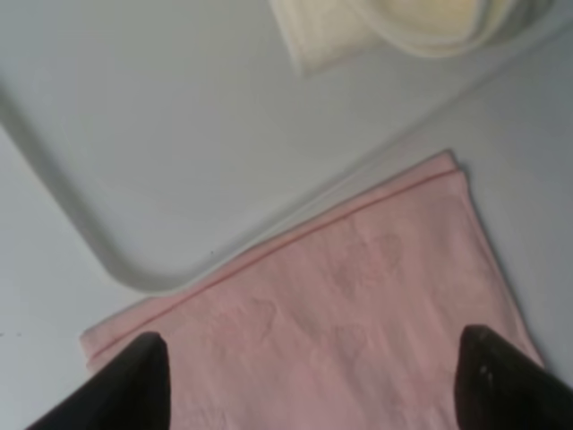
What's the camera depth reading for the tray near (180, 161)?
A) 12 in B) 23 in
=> A
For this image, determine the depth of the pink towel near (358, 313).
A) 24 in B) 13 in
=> B
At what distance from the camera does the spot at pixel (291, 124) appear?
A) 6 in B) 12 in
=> B
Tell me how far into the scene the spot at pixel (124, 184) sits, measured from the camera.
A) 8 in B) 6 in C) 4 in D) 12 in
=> D
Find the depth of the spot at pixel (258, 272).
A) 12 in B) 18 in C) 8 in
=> A
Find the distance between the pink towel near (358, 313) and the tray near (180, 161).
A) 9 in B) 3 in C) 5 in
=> C
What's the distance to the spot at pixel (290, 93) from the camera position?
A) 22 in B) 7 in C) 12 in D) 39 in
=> C
